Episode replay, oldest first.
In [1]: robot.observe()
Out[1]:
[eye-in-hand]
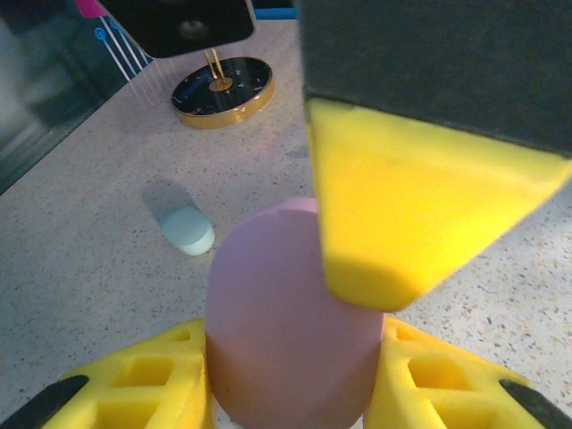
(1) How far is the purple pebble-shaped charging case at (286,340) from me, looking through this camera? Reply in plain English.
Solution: Seen from the camera, the purple pebble-shaped charging case at (286,340) lies at a depth of 72mm.
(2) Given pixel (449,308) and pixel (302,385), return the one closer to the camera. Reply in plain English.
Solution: Looking at pixel (449,308) and pixel (302,385), the camera sits closer to pixel (302,385).
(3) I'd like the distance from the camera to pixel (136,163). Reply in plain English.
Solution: Pixel (136,163) is at a depth of 465mm.
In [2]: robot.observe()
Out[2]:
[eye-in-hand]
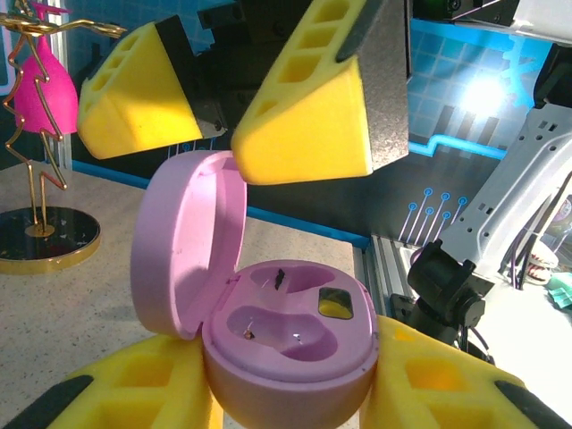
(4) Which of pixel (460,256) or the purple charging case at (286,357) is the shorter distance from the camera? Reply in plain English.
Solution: Between the purple charging case at (286,357) and pixel (460,256), the nearer to the camera turns out to be the purple charging case at (286,357).
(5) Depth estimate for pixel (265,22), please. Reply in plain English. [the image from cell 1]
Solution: The estimated depth of pixel (265,22) from the camera is 662mm.
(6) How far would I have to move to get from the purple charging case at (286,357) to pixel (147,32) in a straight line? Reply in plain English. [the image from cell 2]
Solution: Taking depth into account, the purple charging case at (286,357) and pixel (147,32) are 150mm apart.
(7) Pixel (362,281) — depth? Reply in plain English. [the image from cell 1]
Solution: Pixel (362,281) is at a depth of 62mm.
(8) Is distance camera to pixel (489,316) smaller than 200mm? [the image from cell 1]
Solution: No
